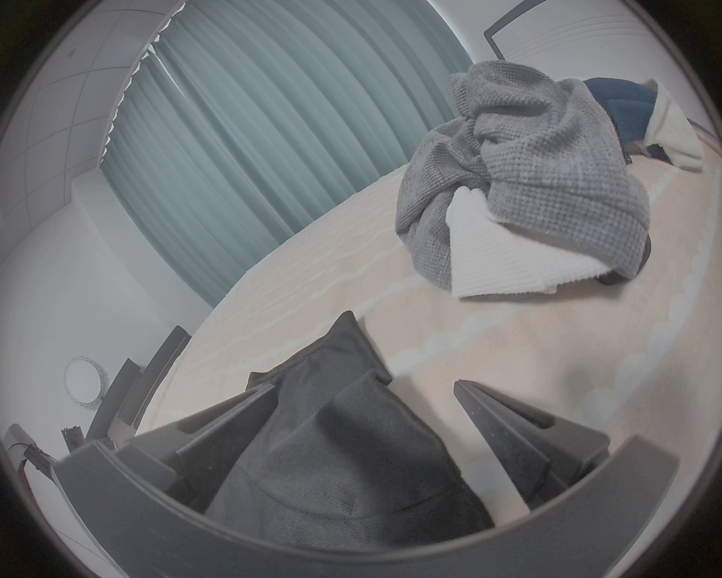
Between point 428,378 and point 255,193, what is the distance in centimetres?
159.0

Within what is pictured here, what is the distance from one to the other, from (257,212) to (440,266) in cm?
157.4

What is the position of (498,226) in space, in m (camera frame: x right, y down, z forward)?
(0.080, -0.036, 0.096)

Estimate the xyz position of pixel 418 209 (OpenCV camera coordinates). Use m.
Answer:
(0.059, -0.082, 0.187)

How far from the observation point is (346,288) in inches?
9.83

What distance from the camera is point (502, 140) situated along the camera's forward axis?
0.082 m

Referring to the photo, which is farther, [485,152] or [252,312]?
[252,312]

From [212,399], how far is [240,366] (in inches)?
3.22

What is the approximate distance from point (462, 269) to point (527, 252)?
4.3 cm

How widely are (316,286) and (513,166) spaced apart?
11.58 inches

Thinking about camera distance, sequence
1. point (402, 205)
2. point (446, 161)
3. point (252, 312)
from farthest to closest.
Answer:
point (252, 312) > point (402, 205) > point (446, 161)

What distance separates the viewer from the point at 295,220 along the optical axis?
136.8 centimetres

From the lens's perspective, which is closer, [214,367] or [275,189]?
[214,367]

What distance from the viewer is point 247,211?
1329 millimetres

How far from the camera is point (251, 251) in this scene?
61.44 inches

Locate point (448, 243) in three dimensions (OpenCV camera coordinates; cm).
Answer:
(6.6, -3.4, 13.7)

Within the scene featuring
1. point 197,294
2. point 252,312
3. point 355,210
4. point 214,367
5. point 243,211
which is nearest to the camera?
point 214,367

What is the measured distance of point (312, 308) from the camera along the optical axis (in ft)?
0.874

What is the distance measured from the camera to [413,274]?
7.42 inches

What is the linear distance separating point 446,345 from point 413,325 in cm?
3.3

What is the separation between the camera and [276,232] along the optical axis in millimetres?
1432

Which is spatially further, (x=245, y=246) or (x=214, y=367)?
(x=245, y=246)

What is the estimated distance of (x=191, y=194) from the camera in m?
1.232
